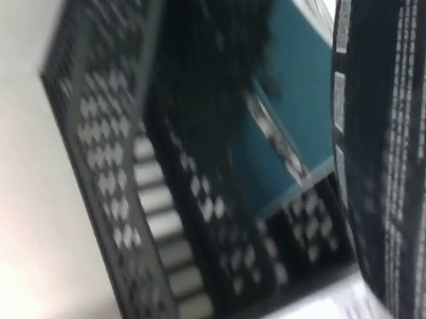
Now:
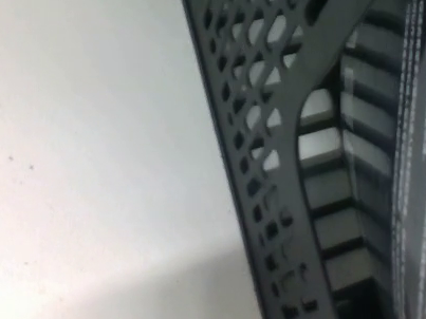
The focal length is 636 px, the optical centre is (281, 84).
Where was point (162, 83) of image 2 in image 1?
[49, 200]
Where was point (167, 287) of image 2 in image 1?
out of view
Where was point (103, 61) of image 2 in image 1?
[5, 188]
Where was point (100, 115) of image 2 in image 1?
[5, 224]
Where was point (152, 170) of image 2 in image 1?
[44, 259]
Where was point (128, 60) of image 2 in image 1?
[23, 187]
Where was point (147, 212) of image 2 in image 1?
[42, 289]
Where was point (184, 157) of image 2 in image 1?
[68, 249]
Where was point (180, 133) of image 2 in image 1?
[64, 233]
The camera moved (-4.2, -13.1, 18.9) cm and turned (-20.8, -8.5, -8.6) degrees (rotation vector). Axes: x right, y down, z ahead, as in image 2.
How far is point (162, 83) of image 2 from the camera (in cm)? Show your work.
Same point in image 1: (49, 200)
Lens distortion: small
With the camera's turn undone = (49, 200) rotated by (20.8, 8.5, 8.6) degrees = (153, -61)
Shift in y = -61 - 83 = -144 px
Pixels from centre = -61 - 84 = -145 px
Depth = (focal length * move down - pixels from centre * move ahead) / shift = (636 * (-13.1) - (-145) * 18.9) / (-144) = (-8331.6 - (-2740.5)) / (-144) = -5591.1 / (-144) = 38.8 cm
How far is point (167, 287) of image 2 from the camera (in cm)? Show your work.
Same point in image 1: out of view, so can't triangulate
Depth by eye: about 36.4 cm
